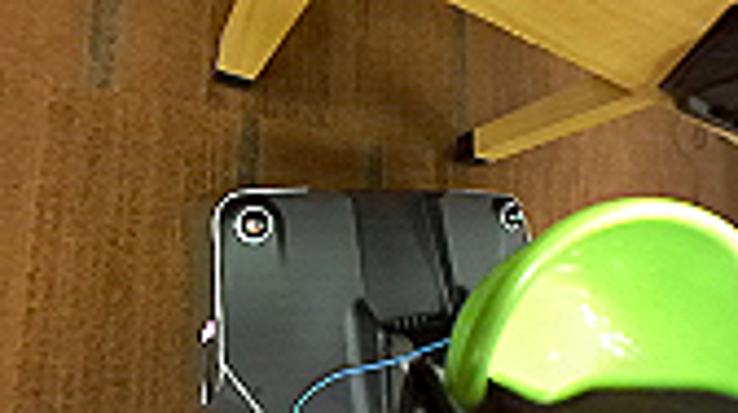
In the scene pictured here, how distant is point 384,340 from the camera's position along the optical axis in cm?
59.1

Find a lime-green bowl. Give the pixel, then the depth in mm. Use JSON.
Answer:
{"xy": [617, 309], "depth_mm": 145}

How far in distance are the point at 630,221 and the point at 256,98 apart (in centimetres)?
89.7

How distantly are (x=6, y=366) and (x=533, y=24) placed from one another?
0.919 m

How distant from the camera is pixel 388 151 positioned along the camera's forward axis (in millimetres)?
1069

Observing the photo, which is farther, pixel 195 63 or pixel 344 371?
pixel 195 63

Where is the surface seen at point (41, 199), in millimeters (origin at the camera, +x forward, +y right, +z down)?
(717, -589, -12)

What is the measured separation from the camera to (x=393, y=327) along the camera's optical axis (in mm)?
673

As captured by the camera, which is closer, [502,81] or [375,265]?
[375,265]

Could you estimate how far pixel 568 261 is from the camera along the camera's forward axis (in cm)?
14.1

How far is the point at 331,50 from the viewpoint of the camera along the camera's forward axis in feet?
3.344

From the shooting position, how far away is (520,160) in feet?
4.281

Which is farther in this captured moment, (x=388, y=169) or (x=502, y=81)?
(x=502, y=81)

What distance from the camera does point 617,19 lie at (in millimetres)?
314

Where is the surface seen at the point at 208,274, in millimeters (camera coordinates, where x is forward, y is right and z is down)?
(581, -233, 99)

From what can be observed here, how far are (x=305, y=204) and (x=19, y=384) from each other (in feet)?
1.890

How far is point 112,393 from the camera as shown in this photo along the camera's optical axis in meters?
0.724

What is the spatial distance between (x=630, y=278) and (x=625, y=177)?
5.595 ft
